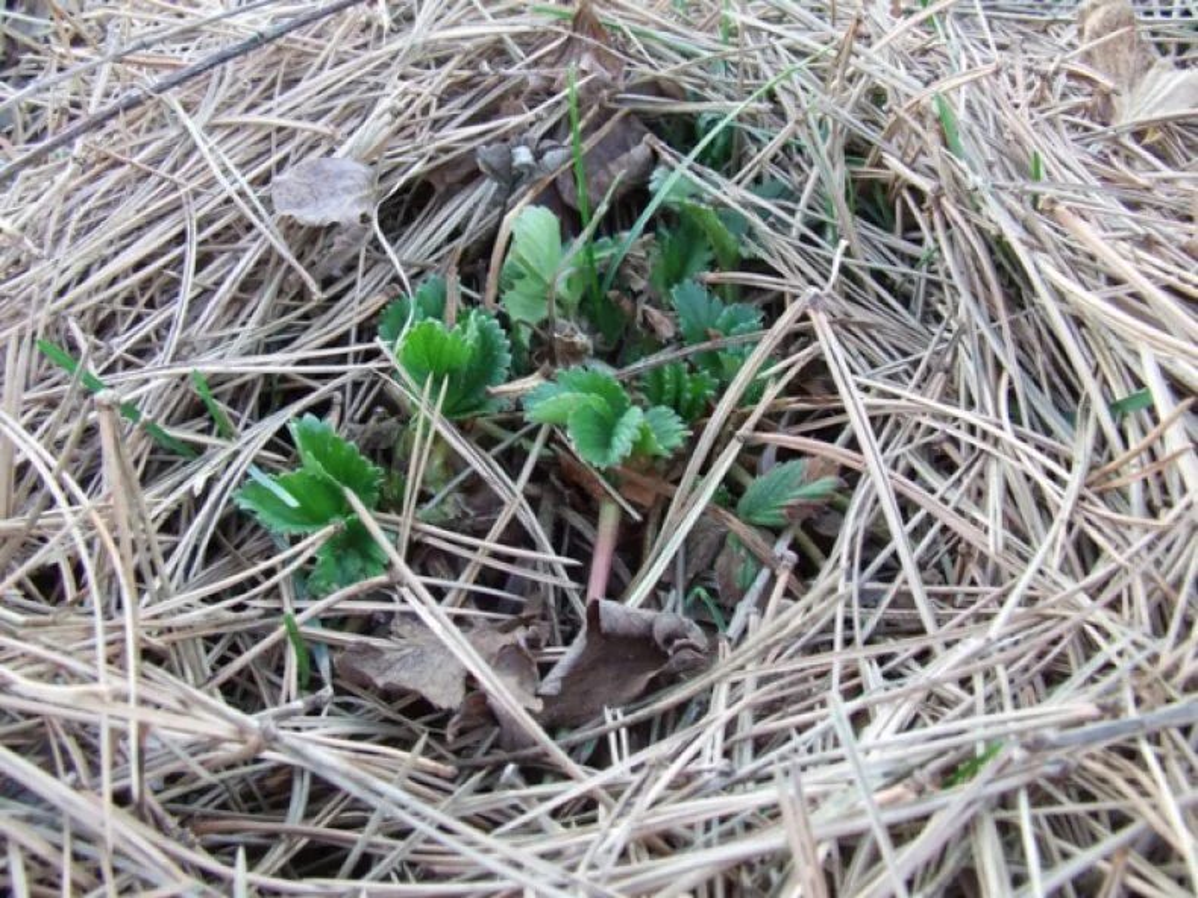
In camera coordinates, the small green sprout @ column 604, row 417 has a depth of forty-three centimetres.
